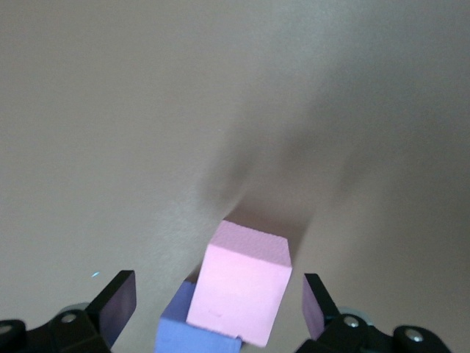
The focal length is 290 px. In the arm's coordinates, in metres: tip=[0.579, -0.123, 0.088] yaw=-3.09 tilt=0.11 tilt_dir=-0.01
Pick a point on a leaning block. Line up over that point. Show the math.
Leaning block: pixel (242, 290)
Going straight down, the gripper lands at: (227, 265)
Offset right in the picture ≈ 0.009 m
Offset up in the picture ≈ -0.018 m
Picture right, in the arm's axes = (cos(yaw), sin(yaw)) = (cos(-3.09), sin(-3.09)) = (-0.999, -0.052)
Picture up, in the arm's axes = (-sin(yaw), cos(yaw)) = (0.052, -0.999)
Move = offset right × picture right + offset up × picture up = 0.009 × (-0.999, -0.052) + (-0.018) × (0.052, -0.999) = (-0.010, 0.018) m
Target = tip + move = (0.579, -0.123) + (-0.010, 0.018) = (0.569, -0.105) m
Length of the move = √((-0.010)² + 0.018²) = 0.021 m
Lined up before moving (within 0.02 m)? 0.021 ≥ 0.02, so no
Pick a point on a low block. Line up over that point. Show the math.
Low block: pixel (187, 332)
Going straight down, the gripper lands at: (227, 265)
Offset right in the picture ≈ -0.032 m
Offset up in the picture ≈ -0.051 m
Picture right, in the arm's axes = (cos(yaw), sin(yaw)) = (cos(-3.09), sin(-3.09)) = (-0.999, -0.052)
Picture up, in the arm's axes = (-sin(yaw), cos(yaw)) = (0.052, -0.999)
Move = offset right × picture right + offset up × picture up = -0.032 × (-0.999, -0.052) + (-0.051) × (0.052, -0.999) = (0.029, 0.053) m
Target = tip + move = (0.579, -0.123) + (0.029, 0.053) = (0.608, -0.070) m
Length of the move = √(0.029² + 0.053²) = 0.060 m
Lined up before moving (within 0.02 m)? 0.060 ≥ 0.02, so no
